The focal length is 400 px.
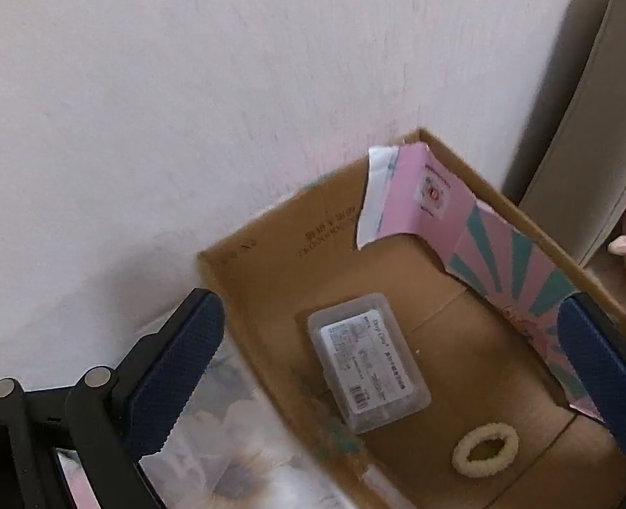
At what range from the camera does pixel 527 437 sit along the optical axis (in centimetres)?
26.1

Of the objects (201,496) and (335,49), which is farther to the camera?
(201,496)

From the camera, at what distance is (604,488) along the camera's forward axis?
0.222m

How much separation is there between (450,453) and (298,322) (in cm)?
15.9

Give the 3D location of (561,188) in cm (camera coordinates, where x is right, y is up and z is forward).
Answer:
(26.3, 6.4, 36.1)

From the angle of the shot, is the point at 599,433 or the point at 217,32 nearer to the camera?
the point at 217,32

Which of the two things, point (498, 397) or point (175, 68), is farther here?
point (498, 397)

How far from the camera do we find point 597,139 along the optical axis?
11.40 inches

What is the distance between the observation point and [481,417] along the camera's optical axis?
0.905 feet

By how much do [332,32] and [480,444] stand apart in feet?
0.974

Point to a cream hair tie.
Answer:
(484, 449)

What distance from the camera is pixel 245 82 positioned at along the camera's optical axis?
0.163m

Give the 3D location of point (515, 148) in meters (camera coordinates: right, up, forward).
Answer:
(0.210, 0.108, 0.367)

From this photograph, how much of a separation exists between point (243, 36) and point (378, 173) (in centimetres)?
15.0

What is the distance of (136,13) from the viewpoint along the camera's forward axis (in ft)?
0.373

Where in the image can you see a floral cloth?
[264,484]

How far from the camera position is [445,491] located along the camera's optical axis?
0.254 m

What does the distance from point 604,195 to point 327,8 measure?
0.331 meters

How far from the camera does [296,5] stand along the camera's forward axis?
0.480 feet

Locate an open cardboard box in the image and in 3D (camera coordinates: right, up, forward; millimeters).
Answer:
(264, 251), at (-32, 1, 262)
